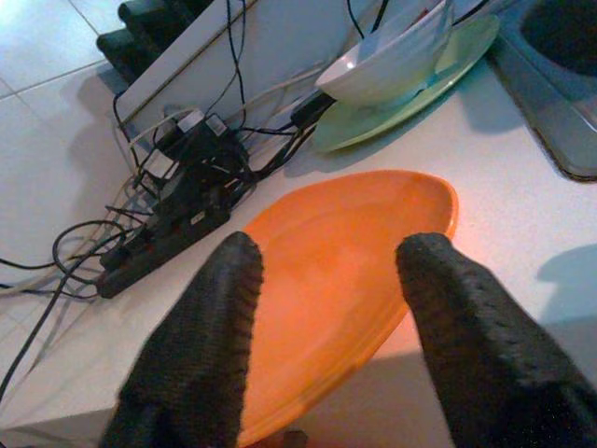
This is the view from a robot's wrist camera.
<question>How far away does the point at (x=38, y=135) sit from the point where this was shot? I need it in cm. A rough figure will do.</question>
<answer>Around 68 cm</answer>
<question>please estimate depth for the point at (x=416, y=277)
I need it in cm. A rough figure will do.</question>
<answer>Around 9 cm</answer>
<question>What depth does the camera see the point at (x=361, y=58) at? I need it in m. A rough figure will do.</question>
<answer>Around 0.47 m</answer>
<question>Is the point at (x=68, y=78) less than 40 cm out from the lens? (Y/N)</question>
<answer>N</answer>
